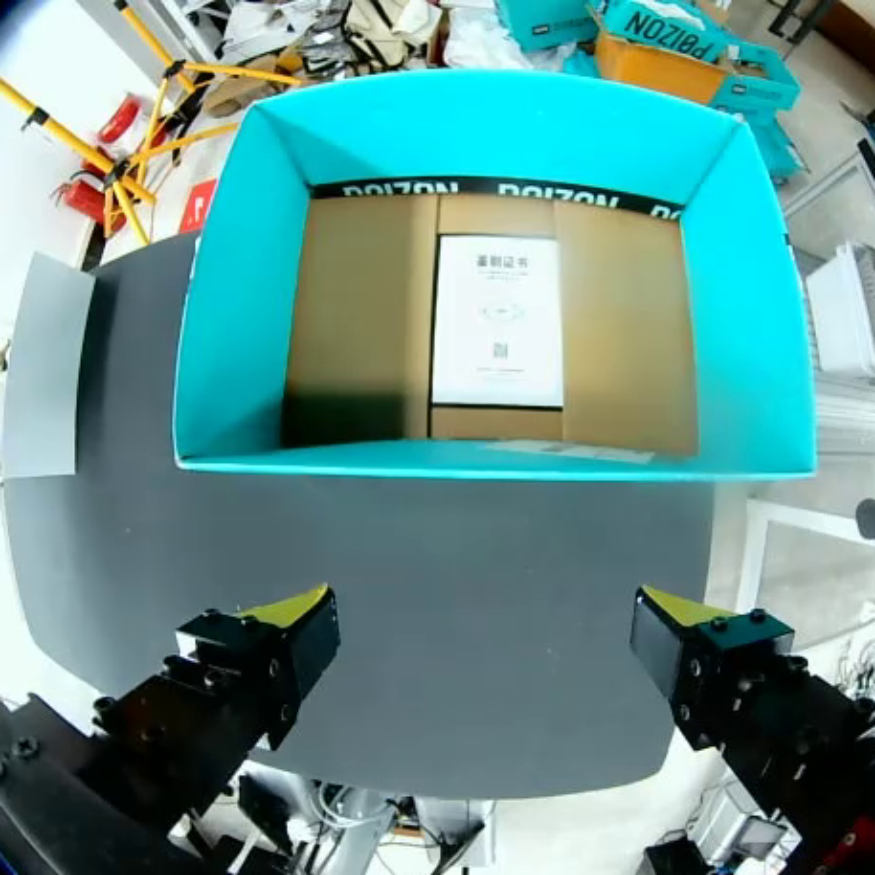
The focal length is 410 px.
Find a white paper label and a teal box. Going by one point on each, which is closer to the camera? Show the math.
White paper label: pixel (496, 288), depth: about 34.7 cm
Teal box: pixel (360, 134), depth: about 25.2 cm
Compare the depths: 25.2 < 34.7
Answer: teal box
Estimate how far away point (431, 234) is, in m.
0.344
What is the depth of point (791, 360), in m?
0.220
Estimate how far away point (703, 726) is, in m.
0.066
